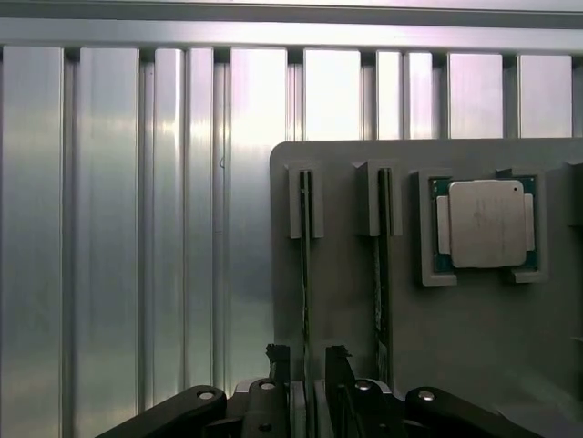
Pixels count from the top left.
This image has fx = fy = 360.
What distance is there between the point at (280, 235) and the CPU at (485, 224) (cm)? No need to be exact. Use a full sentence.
A string stretched from the point at (280, 235) to the CPU at (485, 224) would measure 10 centimetres.
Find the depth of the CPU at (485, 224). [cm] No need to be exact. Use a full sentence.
The distance from the camera to the CPU at (485, 224) is 17 centimetres.
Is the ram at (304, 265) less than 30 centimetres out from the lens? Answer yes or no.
yes
